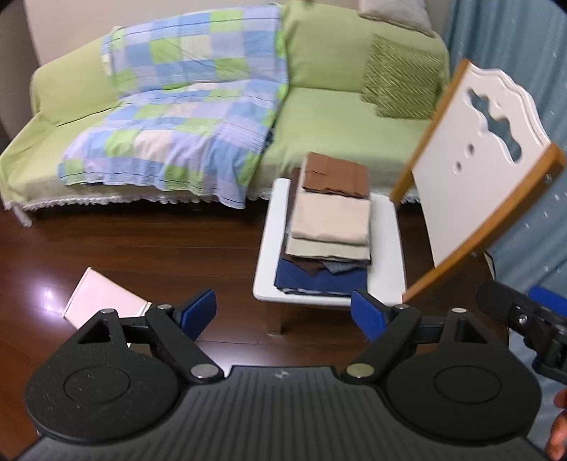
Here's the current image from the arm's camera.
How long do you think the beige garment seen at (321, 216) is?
173 millimetres

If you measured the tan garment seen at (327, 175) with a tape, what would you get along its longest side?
159 millimetres

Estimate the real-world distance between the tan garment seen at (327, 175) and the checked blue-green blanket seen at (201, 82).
1062 millimetres

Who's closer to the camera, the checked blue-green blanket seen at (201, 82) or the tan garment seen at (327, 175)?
The tan garment

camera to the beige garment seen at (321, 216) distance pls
586 millimetres

